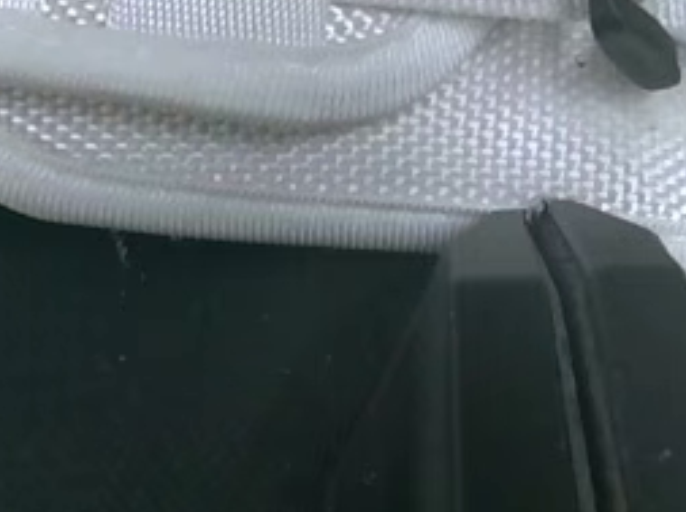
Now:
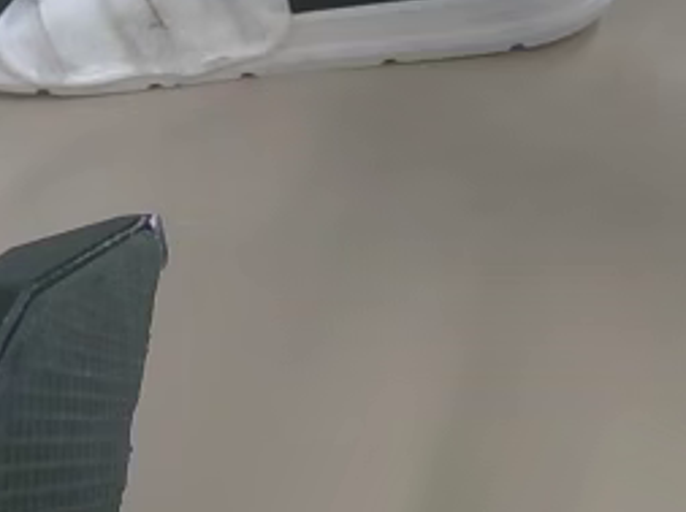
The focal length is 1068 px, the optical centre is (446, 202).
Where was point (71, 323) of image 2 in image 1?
on the gripper
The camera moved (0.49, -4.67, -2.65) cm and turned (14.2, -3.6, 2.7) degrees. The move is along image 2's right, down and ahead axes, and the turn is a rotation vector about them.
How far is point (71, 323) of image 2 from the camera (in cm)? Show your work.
Same point in image 1: it moves with the camera, so can't triangulate
Estimated depth: about 7.8 cm
